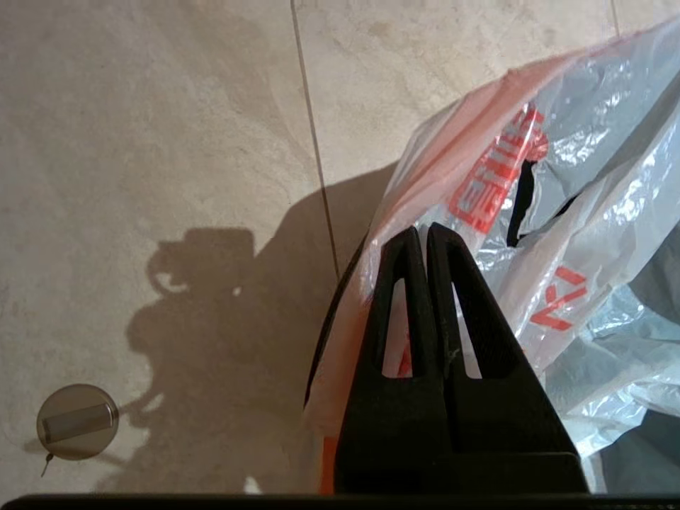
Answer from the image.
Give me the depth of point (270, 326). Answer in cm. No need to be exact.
40 cm from the camera.
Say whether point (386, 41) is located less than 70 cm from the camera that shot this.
Yes.
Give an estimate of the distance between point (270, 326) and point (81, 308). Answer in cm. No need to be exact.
approx 15 cm
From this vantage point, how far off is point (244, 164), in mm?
Close to 411 mm.
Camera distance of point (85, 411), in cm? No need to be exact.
About 39 cm.
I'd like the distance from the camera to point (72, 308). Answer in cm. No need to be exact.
39 cm, roughly.
